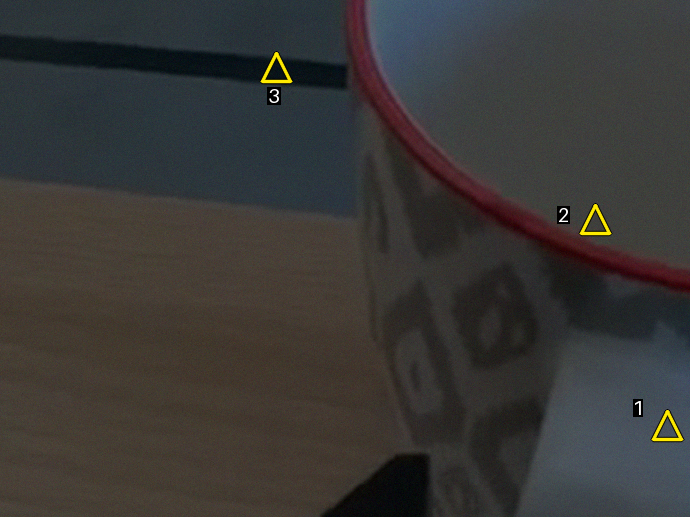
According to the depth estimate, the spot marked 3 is 171.3 centimetres from the camera.
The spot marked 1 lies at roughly 8.6 centimetres from the camera.
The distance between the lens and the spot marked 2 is 14.2 centimetres.
